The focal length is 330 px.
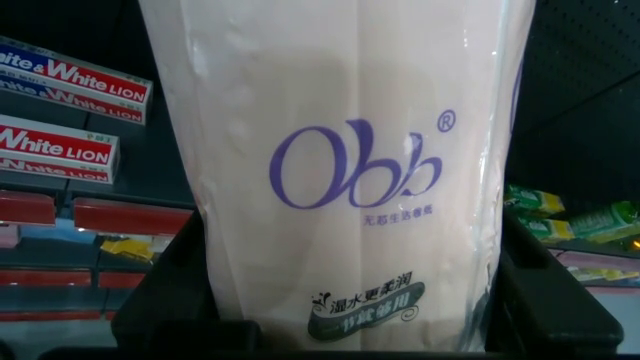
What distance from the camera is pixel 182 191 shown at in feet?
1.241

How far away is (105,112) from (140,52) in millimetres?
133

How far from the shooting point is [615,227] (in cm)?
64.4

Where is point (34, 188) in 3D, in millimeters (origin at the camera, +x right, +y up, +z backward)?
(-273, -7, -316)

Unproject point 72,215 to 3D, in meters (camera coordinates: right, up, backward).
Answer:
(-0.249, -0.035, -0.333)

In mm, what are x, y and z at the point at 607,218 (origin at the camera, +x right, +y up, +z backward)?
(564, -74, -642)

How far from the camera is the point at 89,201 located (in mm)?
330

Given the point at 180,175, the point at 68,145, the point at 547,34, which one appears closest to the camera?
the point at 68,145

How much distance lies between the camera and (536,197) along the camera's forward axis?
0.674 meters

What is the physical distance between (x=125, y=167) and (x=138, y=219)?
59 mm

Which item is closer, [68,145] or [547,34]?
[68,145]

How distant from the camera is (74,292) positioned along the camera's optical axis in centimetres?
93.8

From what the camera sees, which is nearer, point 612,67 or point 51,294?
point 612,67

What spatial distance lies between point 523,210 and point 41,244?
935 millimetres

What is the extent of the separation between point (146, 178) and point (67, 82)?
0.390ft

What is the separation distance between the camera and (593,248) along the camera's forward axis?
0.743 meters

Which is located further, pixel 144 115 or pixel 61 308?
pixel 61 308

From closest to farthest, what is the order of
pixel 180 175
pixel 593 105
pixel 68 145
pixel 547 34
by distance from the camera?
pixel 68 145
pixel 180 175
pixel 547 34
pixel 593 105

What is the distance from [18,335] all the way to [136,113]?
3.385 ft

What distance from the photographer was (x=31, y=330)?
0.958 metres

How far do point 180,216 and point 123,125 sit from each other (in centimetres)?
12.5

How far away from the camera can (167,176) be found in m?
0.377

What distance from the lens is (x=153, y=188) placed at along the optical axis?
365 mm
